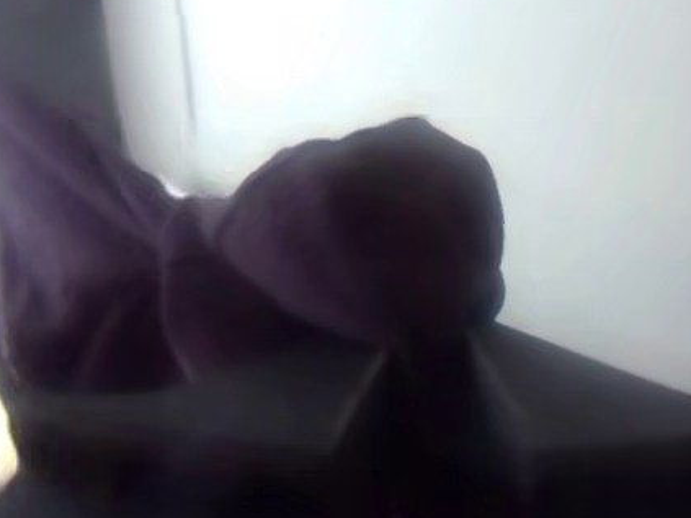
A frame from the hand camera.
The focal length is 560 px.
* **the point at x=271, y=147 depth value (centimetres):** 103
* **camera depth of the point at x=231, y=121 (centimetres):** 109
* **the point at x=312, y=30 camera range (centimetres):** 82
* **3D distance between the point at x=356, y=31 and the point at x=231, y=121 (centimetres):** 41
* **viewer distance to the point at x=518, y=180 (centimetres):** 70
* **larger camera distance the point at x=356, y=31 or the point at x=61, y=64:** point at x=61, y=64
* **depth of the point at x=541, y=229 (centimetres):** 70
* **the point at x=271, y=147 → the point at x=312, y=30 length (centimetres):** 26
